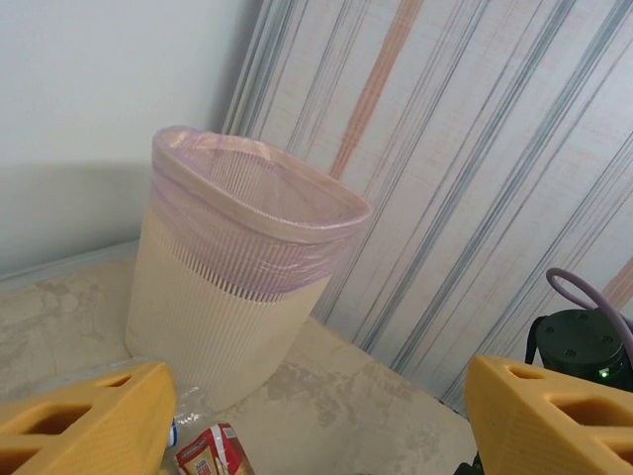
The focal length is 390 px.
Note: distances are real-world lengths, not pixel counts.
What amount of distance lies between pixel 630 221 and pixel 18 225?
3.200ft

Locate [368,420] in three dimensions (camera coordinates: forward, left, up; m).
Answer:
(0.601, -0.088, -0.290)

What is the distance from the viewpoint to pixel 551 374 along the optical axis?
0.258 feet

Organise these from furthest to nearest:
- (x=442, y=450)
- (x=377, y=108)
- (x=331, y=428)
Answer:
1. (x=377, y=108)
2. (x=442, y=450)
3. (x=331, y=428)

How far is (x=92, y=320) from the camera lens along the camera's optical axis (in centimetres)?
55.9

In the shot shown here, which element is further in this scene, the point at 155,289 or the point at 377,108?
the point at 377,108

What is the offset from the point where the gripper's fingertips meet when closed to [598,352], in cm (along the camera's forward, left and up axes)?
(18.3, -20.8, -5.1)

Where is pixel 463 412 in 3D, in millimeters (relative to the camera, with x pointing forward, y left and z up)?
(764, -302, -354)

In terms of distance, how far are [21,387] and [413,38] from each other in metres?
0.769

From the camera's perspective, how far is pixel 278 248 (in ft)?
1.255

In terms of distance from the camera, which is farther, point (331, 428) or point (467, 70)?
point (467, 70)

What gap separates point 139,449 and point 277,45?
2.704ft

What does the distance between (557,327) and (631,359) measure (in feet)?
0.163

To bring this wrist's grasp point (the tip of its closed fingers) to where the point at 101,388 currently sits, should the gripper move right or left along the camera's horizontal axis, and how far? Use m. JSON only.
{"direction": "left", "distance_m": 0.043}

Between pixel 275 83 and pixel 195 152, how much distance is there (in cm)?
35.5

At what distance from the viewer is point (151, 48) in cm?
65.7

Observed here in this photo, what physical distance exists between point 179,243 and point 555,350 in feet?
1.188

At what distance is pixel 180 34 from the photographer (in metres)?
0.688

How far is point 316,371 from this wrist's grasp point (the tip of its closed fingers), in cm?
59.1

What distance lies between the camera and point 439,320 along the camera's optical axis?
750mm

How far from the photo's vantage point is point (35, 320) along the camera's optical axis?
520 mm

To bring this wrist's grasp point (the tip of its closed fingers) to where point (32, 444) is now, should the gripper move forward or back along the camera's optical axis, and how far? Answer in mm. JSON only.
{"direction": "back", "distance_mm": 35}

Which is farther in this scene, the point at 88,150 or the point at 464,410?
the point at 464,410

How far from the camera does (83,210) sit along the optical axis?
28.03 inches

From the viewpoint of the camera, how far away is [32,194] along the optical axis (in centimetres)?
61.3

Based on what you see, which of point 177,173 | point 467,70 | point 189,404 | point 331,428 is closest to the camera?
point 177,173

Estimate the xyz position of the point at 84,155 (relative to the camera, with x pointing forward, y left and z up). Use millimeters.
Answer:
(659, 393, 136)
